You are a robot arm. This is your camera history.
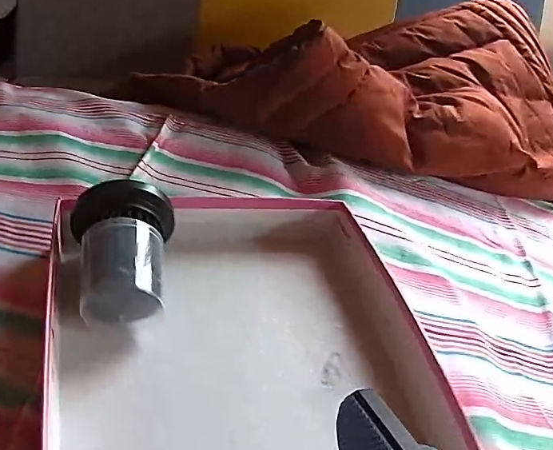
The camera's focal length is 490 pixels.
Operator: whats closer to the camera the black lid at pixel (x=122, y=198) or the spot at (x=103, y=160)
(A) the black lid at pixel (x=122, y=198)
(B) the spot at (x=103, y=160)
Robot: A
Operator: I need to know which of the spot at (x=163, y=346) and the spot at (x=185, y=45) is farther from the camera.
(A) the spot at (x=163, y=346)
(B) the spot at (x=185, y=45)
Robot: B
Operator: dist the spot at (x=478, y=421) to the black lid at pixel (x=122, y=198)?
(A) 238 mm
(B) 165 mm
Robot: A
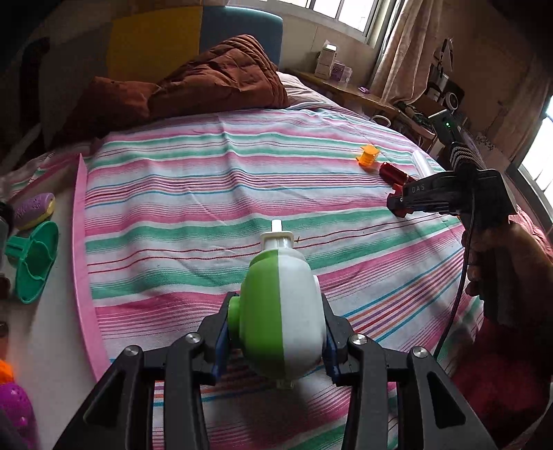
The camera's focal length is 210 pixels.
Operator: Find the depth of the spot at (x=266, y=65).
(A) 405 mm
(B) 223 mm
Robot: A
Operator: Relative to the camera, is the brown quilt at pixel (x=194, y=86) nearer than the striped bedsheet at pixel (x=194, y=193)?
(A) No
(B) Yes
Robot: A
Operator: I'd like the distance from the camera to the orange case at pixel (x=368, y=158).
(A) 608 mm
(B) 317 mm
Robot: B
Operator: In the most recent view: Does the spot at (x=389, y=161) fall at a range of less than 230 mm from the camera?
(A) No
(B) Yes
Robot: A
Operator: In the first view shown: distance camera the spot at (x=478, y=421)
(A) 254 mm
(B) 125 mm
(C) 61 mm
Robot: A
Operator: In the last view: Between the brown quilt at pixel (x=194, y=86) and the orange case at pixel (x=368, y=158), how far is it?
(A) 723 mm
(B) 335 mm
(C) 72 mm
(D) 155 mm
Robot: B
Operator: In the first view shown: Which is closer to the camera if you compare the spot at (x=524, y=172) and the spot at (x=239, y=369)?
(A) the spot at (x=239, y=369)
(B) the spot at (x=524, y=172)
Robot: A
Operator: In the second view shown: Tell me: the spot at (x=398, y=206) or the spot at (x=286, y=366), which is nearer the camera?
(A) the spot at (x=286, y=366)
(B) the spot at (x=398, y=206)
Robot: A
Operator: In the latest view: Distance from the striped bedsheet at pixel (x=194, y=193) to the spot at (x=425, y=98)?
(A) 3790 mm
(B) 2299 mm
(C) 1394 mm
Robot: B
